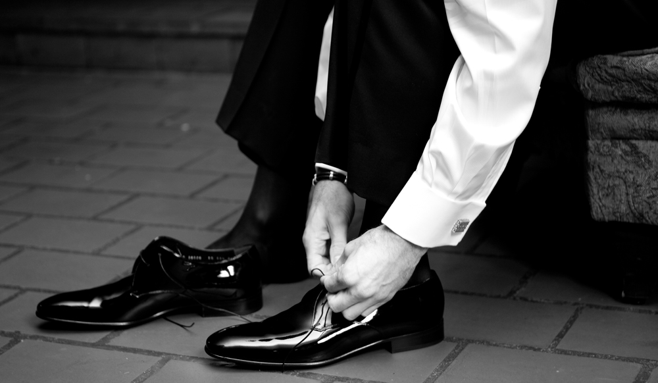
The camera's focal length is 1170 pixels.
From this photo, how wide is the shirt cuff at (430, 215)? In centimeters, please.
6.7
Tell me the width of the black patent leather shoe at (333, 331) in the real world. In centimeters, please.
9.5
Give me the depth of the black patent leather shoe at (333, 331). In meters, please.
1.429
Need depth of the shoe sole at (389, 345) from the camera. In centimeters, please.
146.6
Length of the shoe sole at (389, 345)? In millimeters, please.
296
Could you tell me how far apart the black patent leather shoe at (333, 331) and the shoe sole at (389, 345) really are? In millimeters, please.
82
